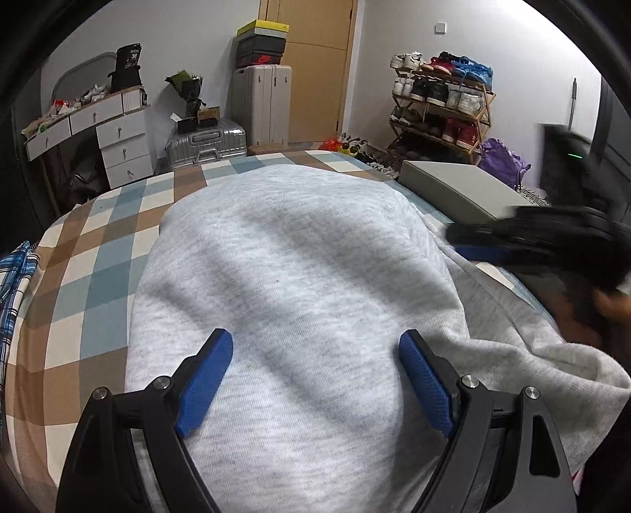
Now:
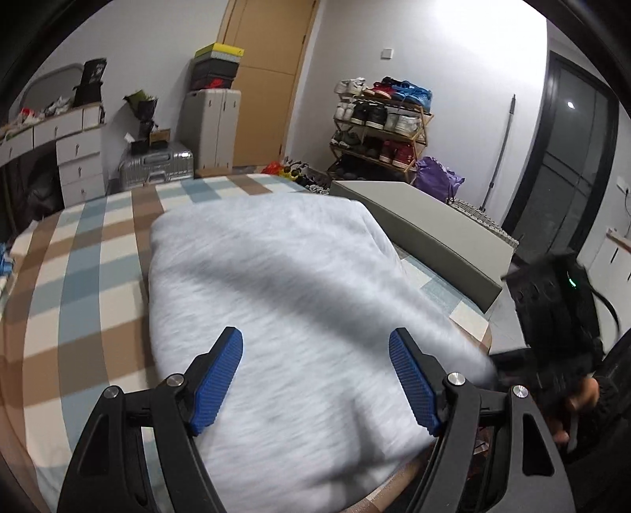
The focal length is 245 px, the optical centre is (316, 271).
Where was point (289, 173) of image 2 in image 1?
[348, 150]
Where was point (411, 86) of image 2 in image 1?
[470, 62]
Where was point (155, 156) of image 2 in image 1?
[204, 134]
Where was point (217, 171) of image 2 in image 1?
[272, 148]
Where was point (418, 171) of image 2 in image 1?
[483, 153]
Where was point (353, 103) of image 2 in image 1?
[411, 78]
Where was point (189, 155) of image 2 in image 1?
[241, 131]
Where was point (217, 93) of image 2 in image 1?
[266, 69]
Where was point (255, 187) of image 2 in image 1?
[313, 164]
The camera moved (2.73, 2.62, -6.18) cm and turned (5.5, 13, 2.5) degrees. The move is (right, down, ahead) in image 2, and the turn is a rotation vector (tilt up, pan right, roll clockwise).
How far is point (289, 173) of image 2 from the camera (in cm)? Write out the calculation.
Same point in image 1: (348, 150)
Lens distortion: too large to triangulate
Estimated depth ≈ 189.2 cm
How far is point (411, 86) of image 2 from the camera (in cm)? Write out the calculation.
Same point in image 1: (470, 62)
Lens distortion: too large to triangulate
Estimated depth ≈ 114.7 cm
